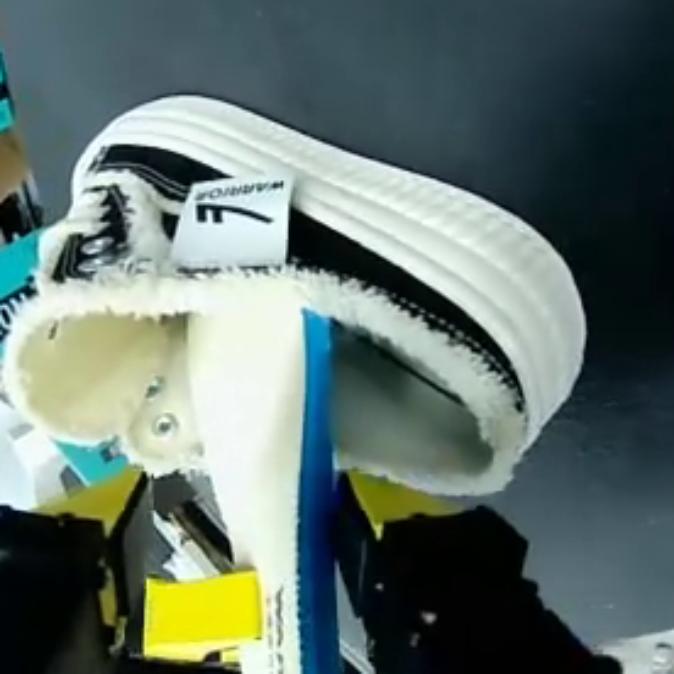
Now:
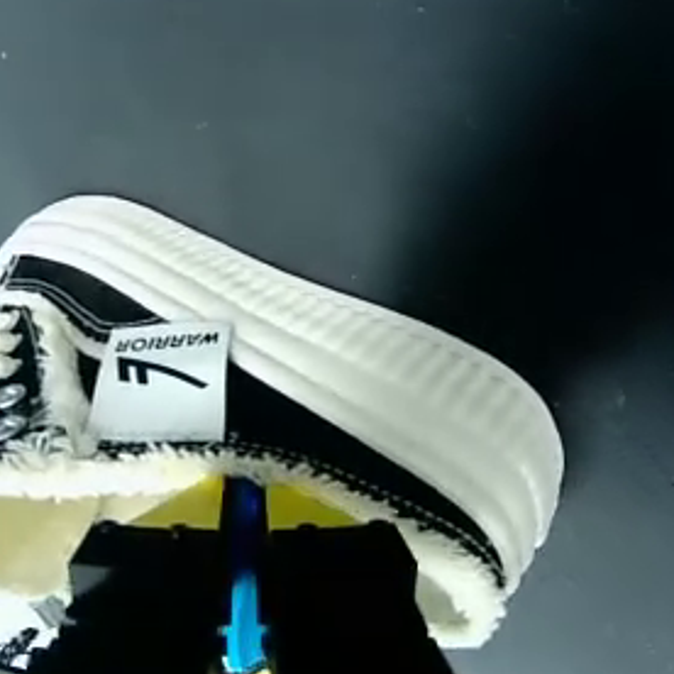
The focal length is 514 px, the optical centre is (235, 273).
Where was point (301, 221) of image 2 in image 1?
[360, 104]
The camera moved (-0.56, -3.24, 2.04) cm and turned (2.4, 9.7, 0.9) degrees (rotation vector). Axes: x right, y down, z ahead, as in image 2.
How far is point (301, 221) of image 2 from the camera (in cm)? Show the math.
In image 1: (360, 104)
Lens distortion: too large to triangulate
Depth ≈ 13.6 cm
